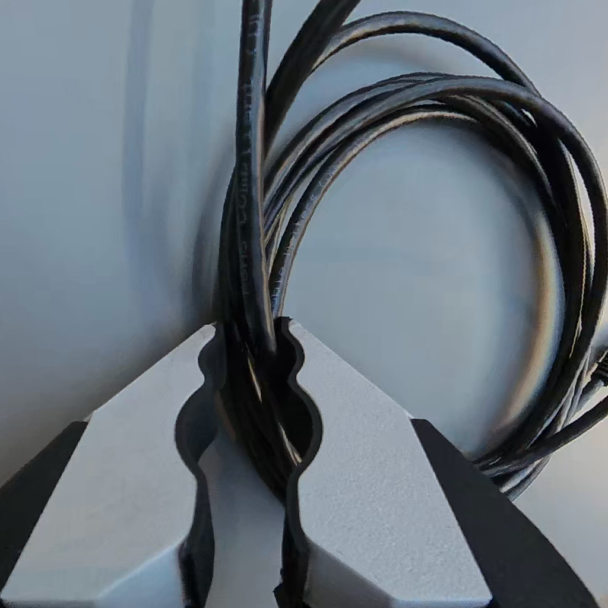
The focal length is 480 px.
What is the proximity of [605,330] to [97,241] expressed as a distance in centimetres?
25.4

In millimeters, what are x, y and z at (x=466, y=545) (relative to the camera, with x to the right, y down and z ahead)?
(23, 36, 69)

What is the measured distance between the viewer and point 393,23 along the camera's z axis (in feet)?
0.561

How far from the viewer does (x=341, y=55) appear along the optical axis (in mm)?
176

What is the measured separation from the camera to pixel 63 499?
0.071 m

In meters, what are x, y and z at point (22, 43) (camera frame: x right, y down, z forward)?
(-0.073, -0.065, 0.125)

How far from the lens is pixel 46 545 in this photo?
0.063m

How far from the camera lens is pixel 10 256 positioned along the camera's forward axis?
0.400 feet

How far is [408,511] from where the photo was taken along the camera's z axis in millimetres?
74

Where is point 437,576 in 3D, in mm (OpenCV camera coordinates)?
(18, 38, 64)

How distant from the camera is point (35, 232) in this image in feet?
0.411

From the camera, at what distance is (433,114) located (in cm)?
18.9

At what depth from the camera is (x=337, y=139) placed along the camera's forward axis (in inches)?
6.51
